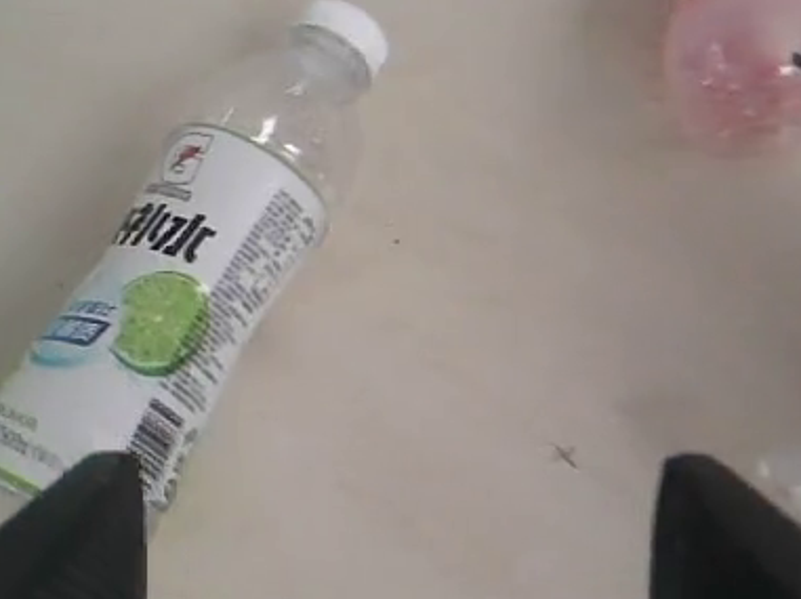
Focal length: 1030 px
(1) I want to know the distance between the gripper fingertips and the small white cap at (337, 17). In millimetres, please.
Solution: 308 millimetres away.
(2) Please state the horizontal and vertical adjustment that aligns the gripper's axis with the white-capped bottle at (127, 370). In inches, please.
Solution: It's 3.2 inches to the left and 3.1 inches down.
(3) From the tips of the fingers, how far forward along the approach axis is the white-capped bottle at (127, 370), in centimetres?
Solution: 19.0 centimetres from the fingertips.
